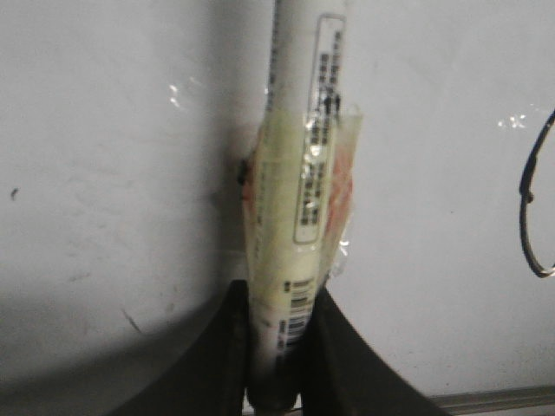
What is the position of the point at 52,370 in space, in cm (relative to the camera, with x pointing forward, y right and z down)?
(12.1, -6.3, 5.0)

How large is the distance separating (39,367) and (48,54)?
0.275 ft

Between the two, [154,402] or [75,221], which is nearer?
[154,402]

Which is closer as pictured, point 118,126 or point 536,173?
point 118,126

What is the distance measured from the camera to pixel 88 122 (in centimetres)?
10.5

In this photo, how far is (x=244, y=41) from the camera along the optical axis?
0.359 ft

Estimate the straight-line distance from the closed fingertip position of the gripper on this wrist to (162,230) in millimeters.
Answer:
39

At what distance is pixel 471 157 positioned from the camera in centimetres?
14.1

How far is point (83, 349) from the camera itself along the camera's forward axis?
12.2cm

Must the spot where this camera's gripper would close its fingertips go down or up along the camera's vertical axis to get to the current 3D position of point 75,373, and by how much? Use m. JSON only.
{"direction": "down", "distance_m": 0.019}

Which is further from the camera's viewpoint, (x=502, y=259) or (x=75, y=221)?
(x=502, y=259)

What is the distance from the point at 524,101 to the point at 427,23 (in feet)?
0.150

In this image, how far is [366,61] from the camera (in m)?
0.121

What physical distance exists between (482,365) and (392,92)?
12.1 cm

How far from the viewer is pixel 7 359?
11.6 centimetres

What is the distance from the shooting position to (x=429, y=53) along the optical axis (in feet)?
0.413

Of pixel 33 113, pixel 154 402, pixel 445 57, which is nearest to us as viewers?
pixel 154 402

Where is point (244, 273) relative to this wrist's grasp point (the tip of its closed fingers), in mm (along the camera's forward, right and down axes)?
(11, -10, -8)

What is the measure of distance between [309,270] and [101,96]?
0.212 ft

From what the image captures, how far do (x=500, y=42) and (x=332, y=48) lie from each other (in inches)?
3.19

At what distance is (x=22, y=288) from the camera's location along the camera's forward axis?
4.44 inches

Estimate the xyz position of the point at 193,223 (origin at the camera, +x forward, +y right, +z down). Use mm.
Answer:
(120, -24, 9)

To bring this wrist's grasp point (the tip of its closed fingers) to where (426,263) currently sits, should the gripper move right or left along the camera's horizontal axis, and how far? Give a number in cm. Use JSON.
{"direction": "right", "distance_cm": 5.2}

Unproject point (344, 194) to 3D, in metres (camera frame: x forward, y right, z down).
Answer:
(0.103, 0.016, 0.001)

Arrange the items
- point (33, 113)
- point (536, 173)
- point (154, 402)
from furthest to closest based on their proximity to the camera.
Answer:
point (536, 173)
point (33, 113)
point (154, 402)

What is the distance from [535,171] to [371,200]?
6.3 centimetres

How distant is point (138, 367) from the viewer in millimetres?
128
